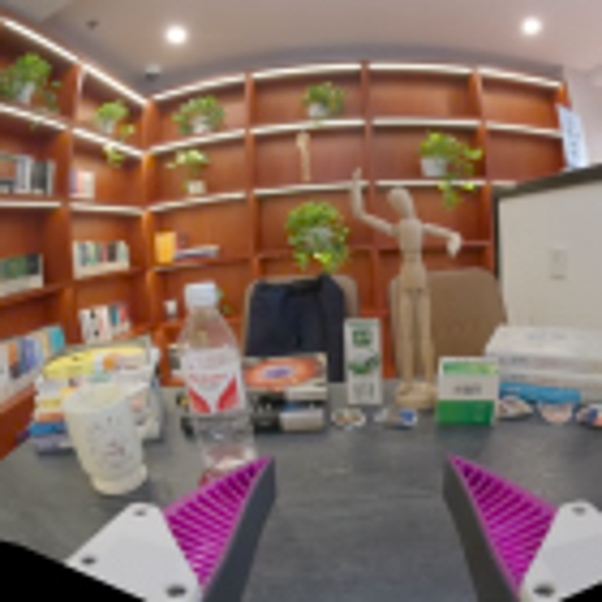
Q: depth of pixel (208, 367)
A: 13.1 in
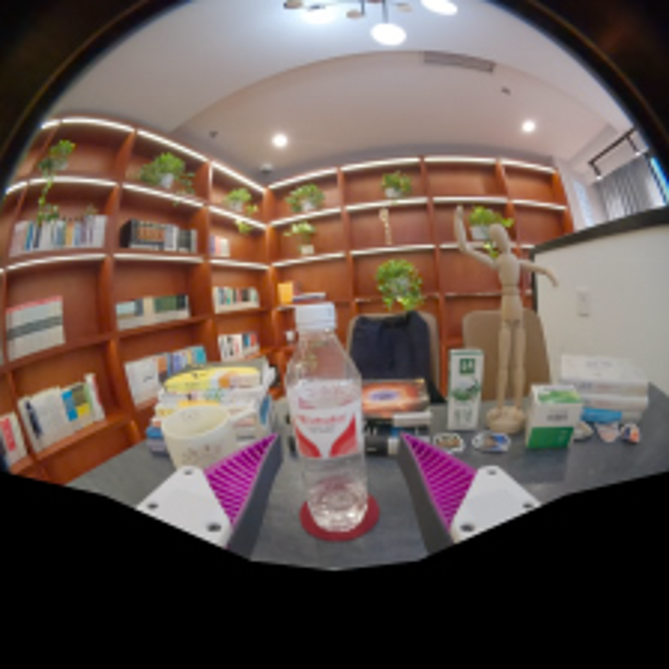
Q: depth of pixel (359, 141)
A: 73.7 in
